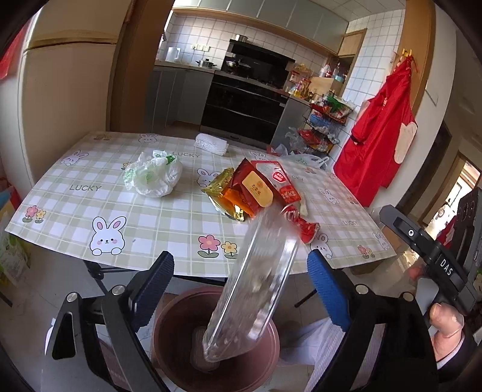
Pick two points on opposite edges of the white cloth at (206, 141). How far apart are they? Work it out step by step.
Actual size ≈ 12.2 cm
Edges: (195, 138), (227, 149)
Size in pixels = √((227 - 195)² + (149 - 138)²) = 34 px
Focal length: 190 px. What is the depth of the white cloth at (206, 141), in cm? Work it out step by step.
Distance = focal length · actual size / size in pixels = 190 · 12.2 / 34 = 68.2 cm
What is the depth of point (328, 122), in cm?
151.3
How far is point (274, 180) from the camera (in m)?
0.534
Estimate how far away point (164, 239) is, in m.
0.319
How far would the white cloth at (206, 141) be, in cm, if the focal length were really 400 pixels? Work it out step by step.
Distance = focal length · actual size / size in pixels = 400 · 12.2 / 34 = 143.5 cm
